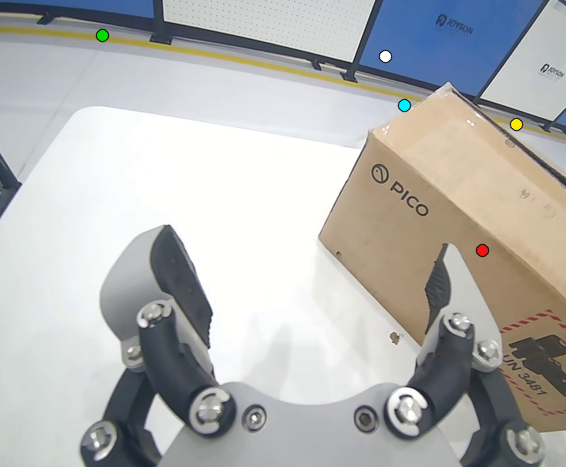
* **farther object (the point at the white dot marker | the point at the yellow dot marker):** point at the yellow dot marker
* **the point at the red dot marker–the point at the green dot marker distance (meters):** 2.4
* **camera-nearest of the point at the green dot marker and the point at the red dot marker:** point at the red dot marker
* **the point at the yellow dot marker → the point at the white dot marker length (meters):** 1.9
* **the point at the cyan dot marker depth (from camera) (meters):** 2.2
